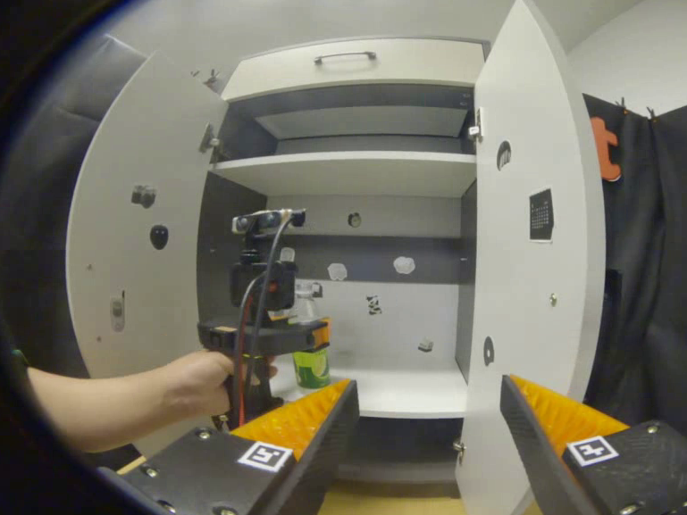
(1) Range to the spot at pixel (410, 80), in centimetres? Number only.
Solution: 39.0
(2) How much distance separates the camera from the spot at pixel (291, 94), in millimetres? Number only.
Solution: 459
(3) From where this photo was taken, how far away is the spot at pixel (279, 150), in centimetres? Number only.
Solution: 74.1
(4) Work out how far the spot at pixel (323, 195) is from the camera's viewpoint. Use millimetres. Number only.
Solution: 730
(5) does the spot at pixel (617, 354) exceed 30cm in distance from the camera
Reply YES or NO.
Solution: YES
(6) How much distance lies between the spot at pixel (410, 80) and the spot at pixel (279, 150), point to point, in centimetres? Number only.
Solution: 45.1
